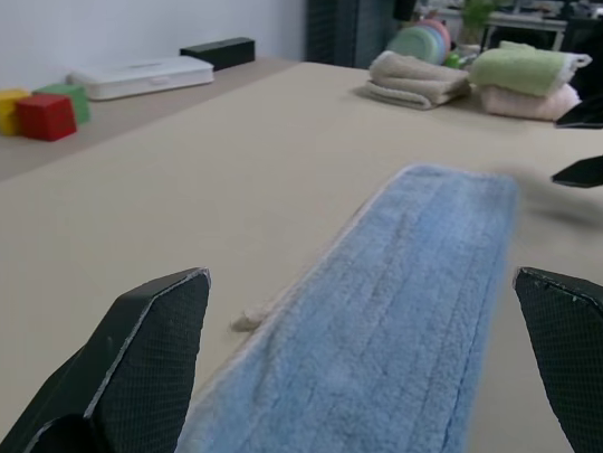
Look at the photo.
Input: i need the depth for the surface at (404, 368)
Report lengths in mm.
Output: 203 mm
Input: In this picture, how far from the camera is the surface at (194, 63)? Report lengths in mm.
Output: 707 mm
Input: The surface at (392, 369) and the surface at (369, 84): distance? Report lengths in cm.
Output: 54.9 cm
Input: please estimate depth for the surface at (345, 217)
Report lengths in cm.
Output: 34.2 cm
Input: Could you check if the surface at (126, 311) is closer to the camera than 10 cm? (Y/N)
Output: Y
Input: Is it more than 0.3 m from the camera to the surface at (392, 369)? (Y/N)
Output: N
